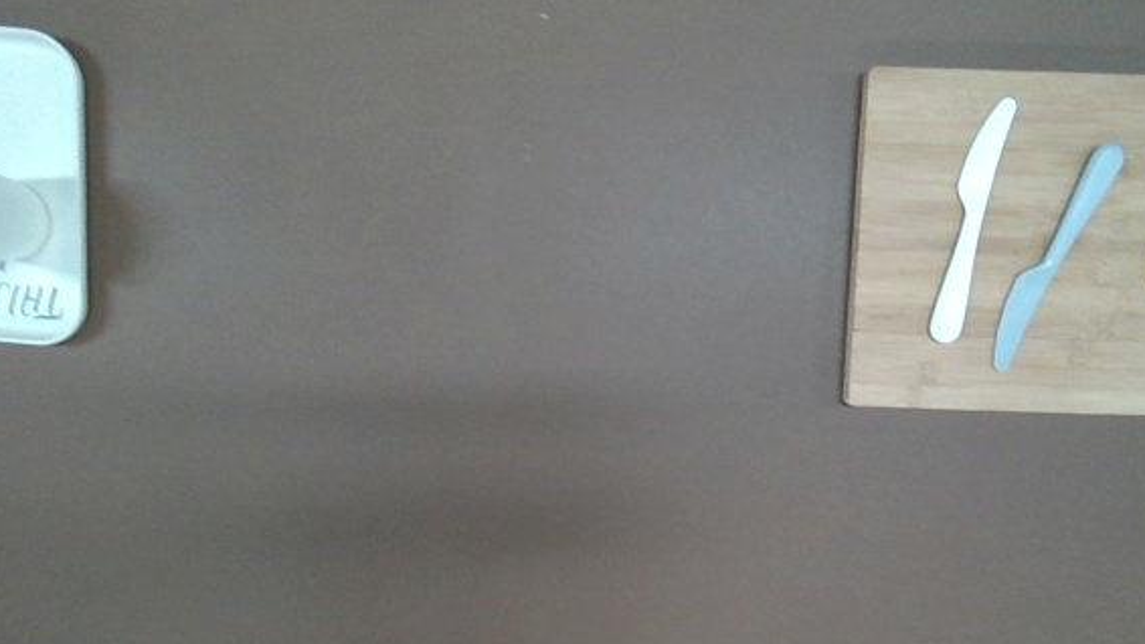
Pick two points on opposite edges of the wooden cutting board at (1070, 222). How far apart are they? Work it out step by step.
Real size ≈ 23.9 cm
Opposite edges: (1064, 412), (1075, 74)
Size in the image = √((1075 - 1064)² + (412 - 74)²) = 338 px
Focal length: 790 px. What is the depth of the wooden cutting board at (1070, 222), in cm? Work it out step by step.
Depth = focal length × real size / size in the image = 790 × 23.9 / 338 = 55.9 cm
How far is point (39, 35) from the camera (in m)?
0.55
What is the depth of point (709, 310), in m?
0.58
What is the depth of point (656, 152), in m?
0.56
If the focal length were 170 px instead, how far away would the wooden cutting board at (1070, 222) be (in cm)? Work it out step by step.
Depth = focal length × real size / size in the image = 170 × 23.9 / 338 = 12.0 cm
